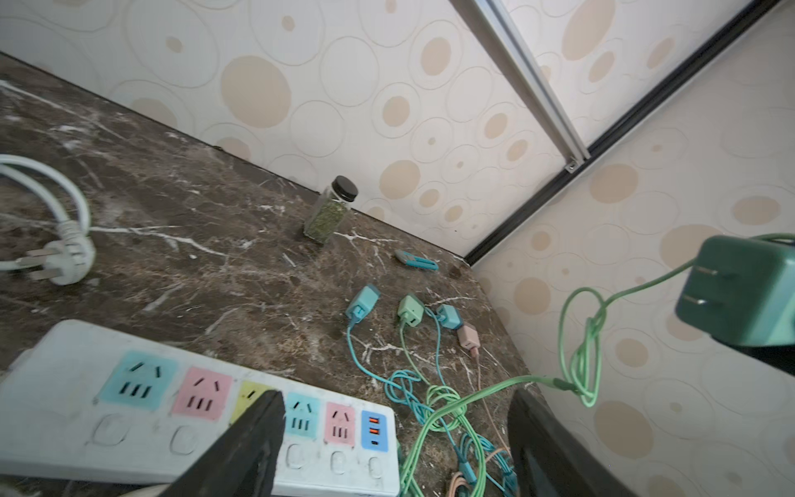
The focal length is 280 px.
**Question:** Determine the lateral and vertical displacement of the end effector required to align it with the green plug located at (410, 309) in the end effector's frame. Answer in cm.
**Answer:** Move the gripper 3 centimetres right and 22 centimetres down.

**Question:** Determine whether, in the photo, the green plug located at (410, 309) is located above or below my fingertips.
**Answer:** In the photo, the green plug located at (410, 309) is above the fingertips.

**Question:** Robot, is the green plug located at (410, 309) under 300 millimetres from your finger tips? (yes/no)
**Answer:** no

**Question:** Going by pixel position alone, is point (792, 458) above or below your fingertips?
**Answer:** In the picture, point (792, 458) is below the fingertips.

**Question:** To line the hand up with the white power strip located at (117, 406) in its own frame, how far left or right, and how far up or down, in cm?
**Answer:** You'd move 18 centimetres left and 8 centimetres down.

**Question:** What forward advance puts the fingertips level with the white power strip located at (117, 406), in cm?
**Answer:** Still 6 centimetres.

